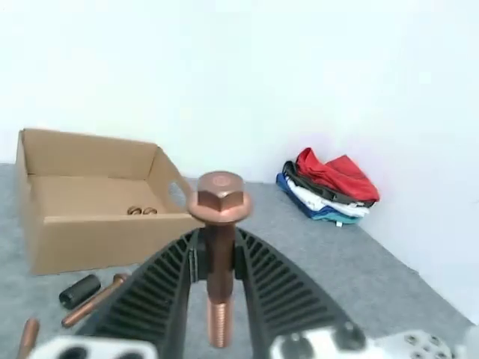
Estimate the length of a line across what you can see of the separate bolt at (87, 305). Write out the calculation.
Actual size ≈ 7.3 cm
Edges: (64, 326), (126, 273)
Size in pixels = √((126 - 64)² + (326 - 273)²) = 82 px
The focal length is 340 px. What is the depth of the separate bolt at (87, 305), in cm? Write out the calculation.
Depth = focal length × actual size / size in pixels = 340 × 7.3 / 82 = 30.3 cm
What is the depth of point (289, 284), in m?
0.091
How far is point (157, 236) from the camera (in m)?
0.382
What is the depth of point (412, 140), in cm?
68.4
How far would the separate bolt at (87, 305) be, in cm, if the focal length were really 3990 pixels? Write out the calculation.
Depth = focal length × actual size / size in pixels = 3990 × 7.3 / 82 = 355.2 cm
